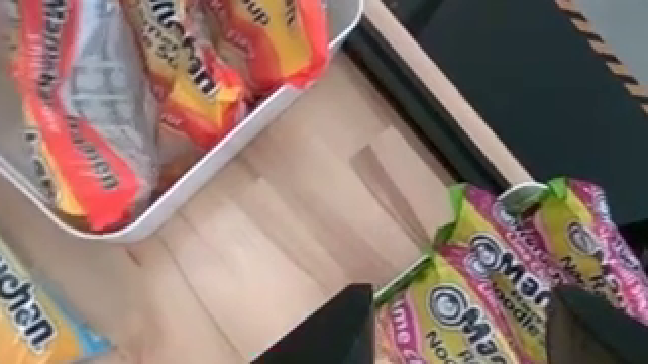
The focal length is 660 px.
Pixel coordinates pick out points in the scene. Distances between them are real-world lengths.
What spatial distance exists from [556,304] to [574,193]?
0.777 ft

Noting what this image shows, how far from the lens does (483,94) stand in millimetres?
1286

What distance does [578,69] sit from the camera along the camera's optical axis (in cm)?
136.3

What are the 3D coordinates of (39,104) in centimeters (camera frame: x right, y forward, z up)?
(-12.0, 29.5, 3.3)

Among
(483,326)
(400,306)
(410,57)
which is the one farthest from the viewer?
(410,57)

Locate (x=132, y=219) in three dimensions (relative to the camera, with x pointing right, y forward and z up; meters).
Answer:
(-0.089, 0.319, -0.018)

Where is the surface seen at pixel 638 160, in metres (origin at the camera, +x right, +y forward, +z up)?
(0.681, 1.337, 0.046)

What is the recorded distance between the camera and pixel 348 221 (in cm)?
40.9

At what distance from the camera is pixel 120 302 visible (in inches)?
14.79

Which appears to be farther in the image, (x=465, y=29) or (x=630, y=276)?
(x=465, y=29)

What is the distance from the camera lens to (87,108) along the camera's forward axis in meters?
0.304

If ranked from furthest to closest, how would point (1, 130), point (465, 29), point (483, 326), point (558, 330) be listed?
1. point (465, 29)
2. point (1, 130)
3. point (483, 326)
4. point (558, 330)

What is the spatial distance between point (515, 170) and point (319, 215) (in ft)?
0.439

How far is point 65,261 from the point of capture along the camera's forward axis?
1.235 feet

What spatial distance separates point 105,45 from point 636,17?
1473 mm

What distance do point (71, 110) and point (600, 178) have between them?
4.005 ft

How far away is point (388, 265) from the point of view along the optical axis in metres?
0.406

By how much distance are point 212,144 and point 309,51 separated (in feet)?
0.216

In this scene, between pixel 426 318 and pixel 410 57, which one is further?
pixel 410 57

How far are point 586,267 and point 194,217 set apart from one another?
0.223 m

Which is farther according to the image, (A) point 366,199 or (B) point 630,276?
(A) point 366,199

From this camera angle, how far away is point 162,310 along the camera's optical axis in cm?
37.8

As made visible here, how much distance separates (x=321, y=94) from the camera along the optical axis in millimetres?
427
